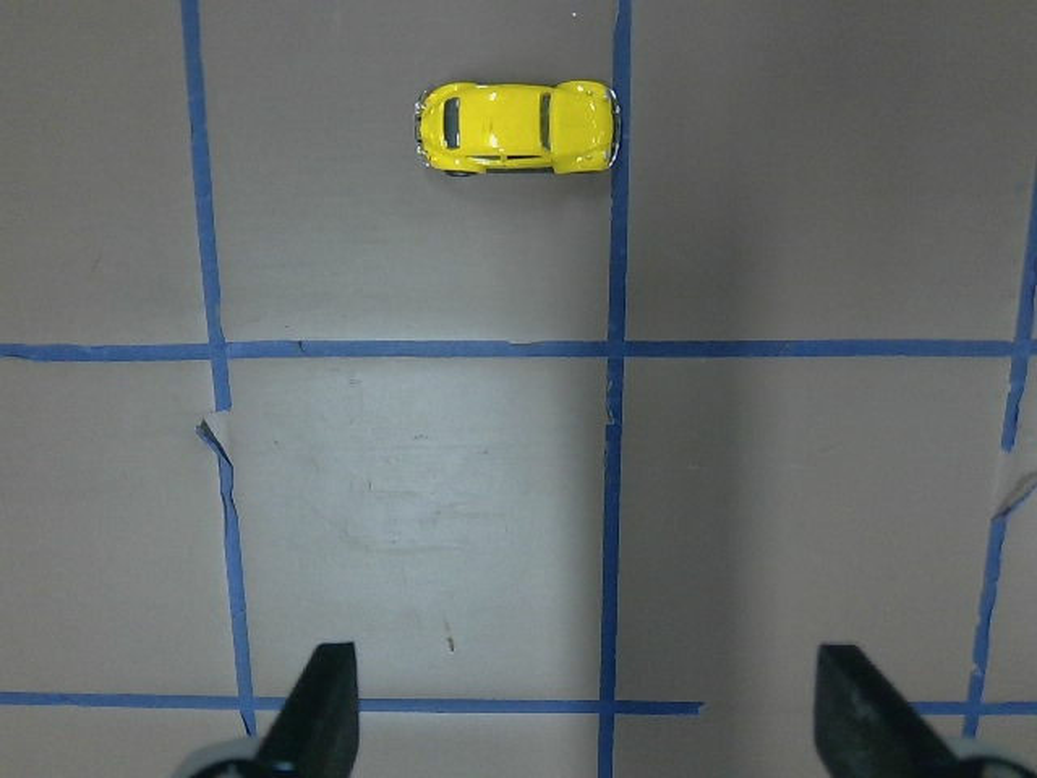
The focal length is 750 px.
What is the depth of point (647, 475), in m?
0.468
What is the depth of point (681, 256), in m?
0.441
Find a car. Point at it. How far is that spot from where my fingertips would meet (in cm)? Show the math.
Where the fingertips would meet: pixel (580, 660), depth ≈ 16.0 cm
Car: pixel (473, 128), depth ≈ 40.4 cm
Forward = object depth - fingertip depth = 40.4 - 16.0 = 24.4 cm
Right of the fingertips ≈ -4.0 cm
Down from the fingertips ≈ -19.8 cm
Straight-line distance = √(forward² + right² + down²) = √(24.4² + (-4.0)² + (-19.8)²) = 31.7 cm
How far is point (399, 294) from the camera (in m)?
0.448
